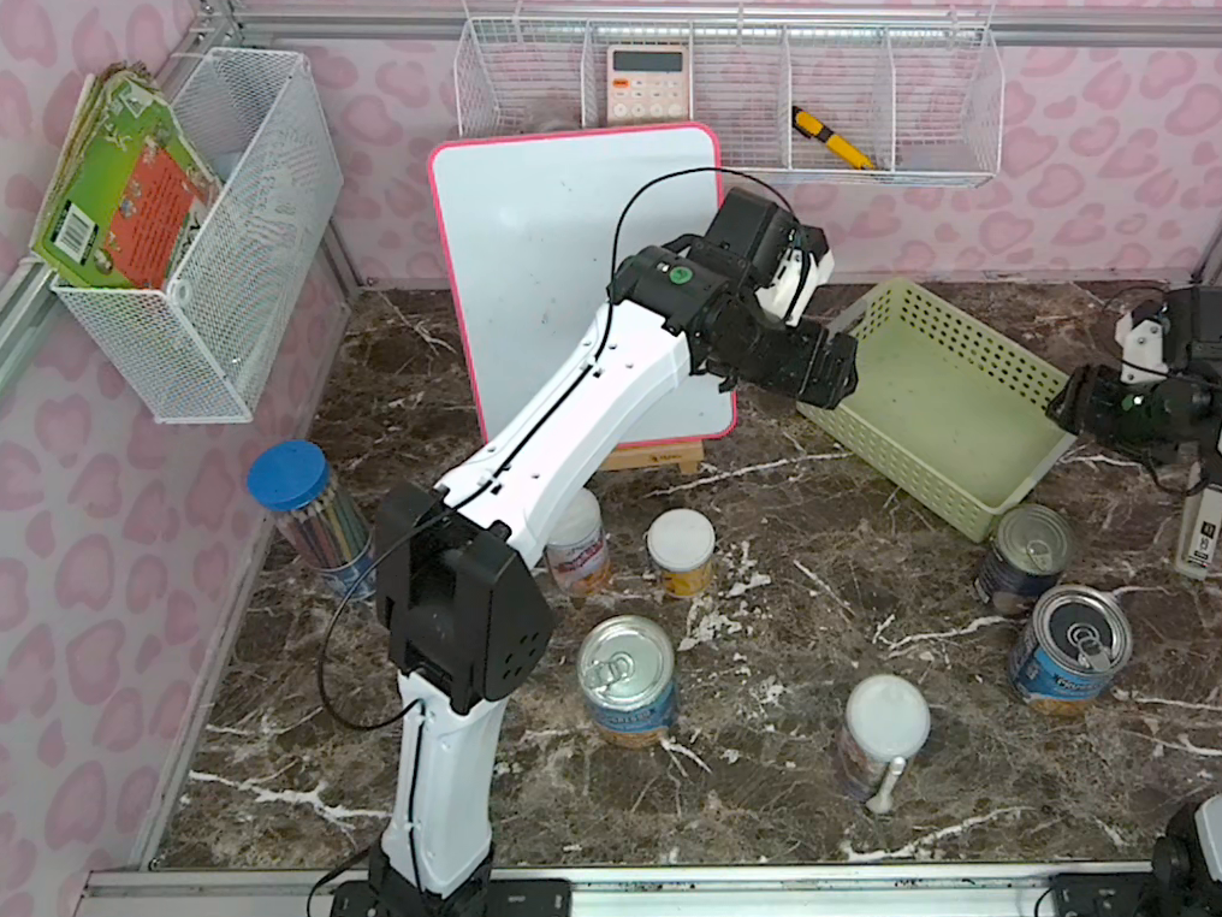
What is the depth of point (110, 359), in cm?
75.5
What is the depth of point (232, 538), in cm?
100.7
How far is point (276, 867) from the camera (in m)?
0.787
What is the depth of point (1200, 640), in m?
0.909
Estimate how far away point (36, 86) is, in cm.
73.3
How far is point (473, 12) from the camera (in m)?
0.941
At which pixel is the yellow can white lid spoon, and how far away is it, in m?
(885, 716), 0.733 m
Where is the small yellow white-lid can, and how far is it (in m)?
(682, 543), 0.907 m
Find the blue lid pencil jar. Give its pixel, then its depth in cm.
(300, 495), 79.0 cm
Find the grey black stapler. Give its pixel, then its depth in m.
(1202, 525), 0.951 m
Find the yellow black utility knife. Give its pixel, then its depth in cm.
(812, 125), 100.1 cm
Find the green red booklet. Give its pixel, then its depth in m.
(131, 191), 0.749 m
